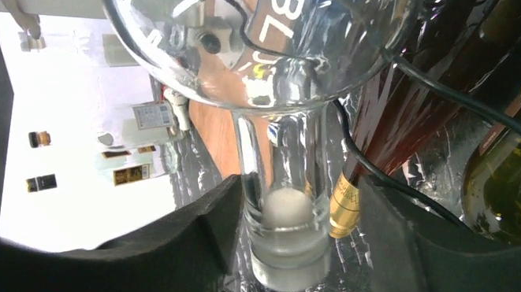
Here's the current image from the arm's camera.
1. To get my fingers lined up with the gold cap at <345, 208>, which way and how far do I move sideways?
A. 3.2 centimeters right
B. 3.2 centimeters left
A
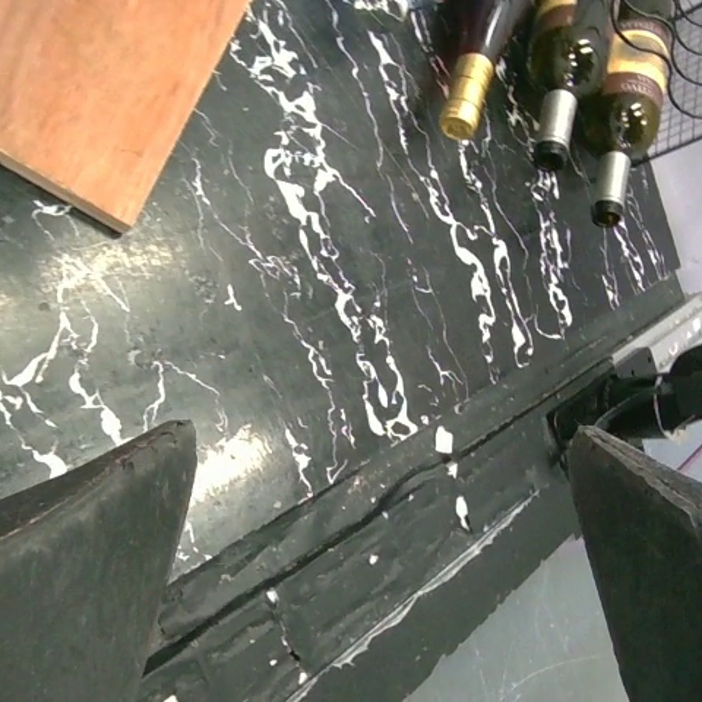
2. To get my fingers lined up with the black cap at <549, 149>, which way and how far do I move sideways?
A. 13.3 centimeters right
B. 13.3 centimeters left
A
